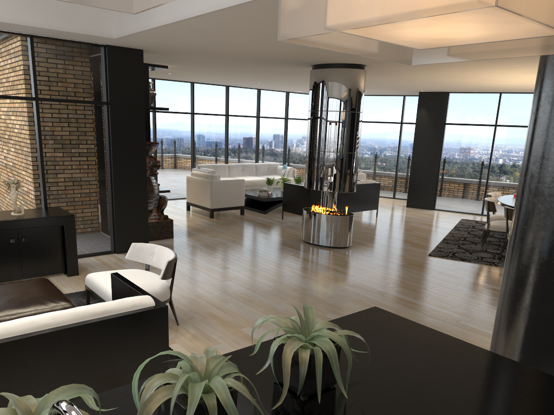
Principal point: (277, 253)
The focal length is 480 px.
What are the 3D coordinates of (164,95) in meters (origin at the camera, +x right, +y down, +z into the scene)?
(-2.56, -3.60, 10.87)

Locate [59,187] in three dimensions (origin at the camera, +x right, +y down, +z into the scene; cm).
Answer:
(-279, -84, 613)

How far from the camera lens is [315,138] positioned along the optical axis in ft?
23.9

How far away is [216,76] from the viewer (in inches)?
377

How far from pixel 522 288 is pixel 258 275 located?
3800 millimetres

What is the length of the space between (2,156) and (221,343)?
145 inches

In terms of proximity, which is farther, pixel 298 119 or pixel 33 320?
pixel 298 119

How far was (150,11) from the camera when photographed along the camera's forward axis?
15.7 feet

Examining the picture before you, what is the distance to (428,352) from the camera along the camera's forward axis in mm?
1739

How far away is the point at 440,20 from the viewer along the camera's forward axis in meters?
1.00

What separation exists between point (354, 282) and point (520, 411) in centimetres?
454

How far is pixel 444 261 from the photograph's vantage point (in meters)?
7.07

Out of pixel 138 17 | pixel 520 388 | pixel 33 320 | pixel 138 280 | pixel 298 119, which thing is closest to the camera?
pixel 520 388

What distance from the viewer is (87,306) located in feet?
8.95

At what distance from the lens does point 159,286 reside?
13.9 ft

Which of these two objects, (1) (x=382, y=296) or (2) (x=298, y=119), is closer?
(1) (x=382, y=296)

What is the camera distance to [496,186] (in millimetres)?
10897

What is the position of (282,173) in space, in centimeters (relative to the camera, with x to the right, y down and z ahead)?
(14, -213, 1272)

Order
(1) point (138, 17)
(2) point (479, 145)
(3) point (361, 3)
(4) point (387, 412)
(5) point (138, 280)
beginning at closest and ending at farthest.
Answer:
(3) point (361, 3), (4) point (387, 412), (5) point (138, 280), (1) point (138, 17), (2) point (479, 145)

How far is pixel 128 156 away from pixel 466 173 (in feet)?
26.1

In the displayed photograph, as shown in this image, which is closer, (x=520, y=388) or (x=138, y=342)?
(x=520, y=388)

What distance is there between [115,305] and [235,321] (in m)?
1.93

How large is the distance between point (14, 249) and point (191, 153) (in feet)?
22.4
